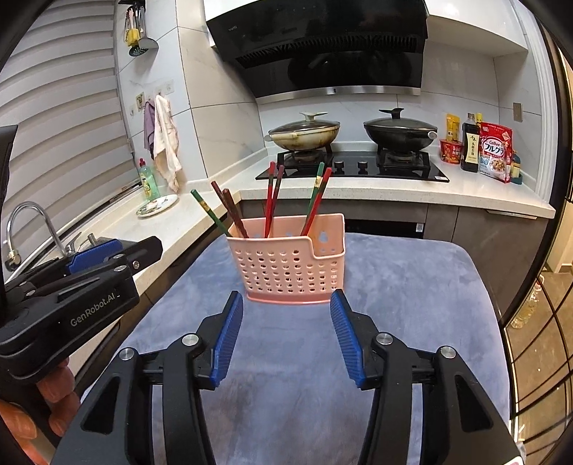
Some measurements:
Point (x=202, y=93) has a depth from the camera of 0.753 metres.
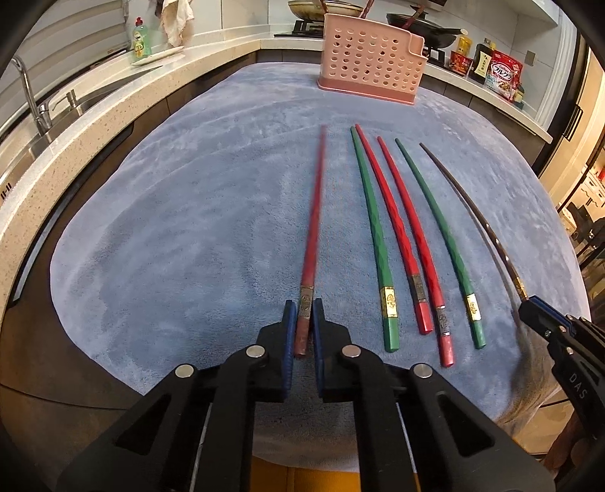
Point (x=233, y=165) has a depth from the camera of 0.194 metres.
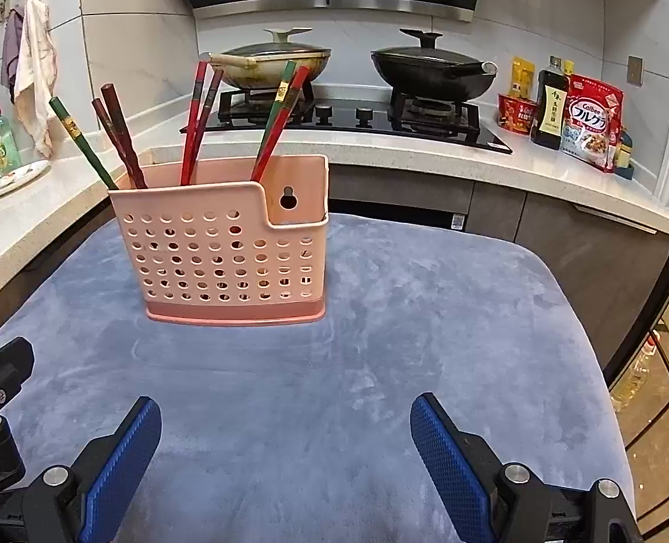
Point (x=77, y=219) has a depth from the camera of 0.490 metres.
